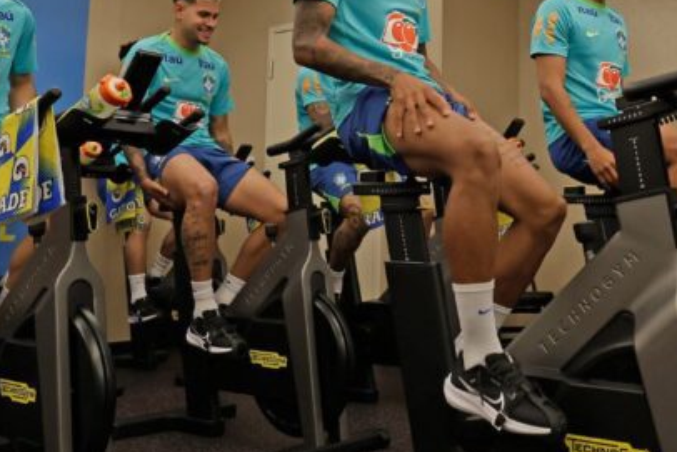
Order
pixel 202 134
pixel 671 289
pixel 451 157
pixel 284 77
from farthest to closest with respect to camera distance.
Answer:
pixel 284 77
pixel 202 134
pixel 451 157
pixel 671 289

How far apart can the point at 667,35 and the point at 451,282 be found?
4236 mm

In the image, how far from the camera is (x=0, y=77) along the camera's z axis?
2747 millimetres

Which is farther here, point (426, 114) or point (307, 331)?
point (307, 331)

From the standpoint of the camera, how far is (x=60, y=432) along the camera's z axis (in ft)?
6.28

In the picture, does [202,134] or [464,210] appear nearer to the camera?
[464,210]

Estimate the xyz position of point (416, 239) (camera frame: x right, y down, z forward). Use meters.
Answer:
(0.16, 0.03, 1.74)

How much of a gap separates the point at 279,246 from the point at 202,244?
321 mm

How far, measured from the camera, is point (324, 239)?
437 cm

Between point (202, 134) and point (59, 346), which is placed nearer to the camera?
point (59, 346)

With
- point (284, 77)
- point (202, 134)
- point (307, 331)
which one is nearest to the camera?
point (307, 331)

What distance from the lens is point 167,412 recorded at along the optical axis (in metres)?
3.12

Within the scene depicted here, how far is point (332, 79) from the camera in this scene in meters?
2.05

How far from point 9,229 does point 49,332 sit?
2.95 metres

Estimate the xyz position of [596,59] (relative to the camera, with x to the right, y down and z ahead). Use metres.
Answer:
(0.87, -0.56, 2.85)

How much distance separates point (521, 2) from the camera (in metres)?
6.01

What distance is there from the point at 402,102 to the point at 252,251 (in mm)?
1722

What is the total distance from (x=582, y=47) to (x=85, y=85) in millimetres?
3301

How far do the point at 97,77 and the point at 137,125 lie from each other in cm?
329

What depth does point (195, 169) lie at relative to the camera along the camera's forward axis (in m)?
3.11

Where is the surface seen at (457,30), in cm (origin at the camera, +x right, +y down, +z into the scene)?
(76, -125, 540)

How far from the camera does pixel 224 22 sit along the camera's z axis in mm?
6232

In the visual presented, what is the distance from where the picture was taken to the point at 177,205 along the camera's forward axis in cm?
322
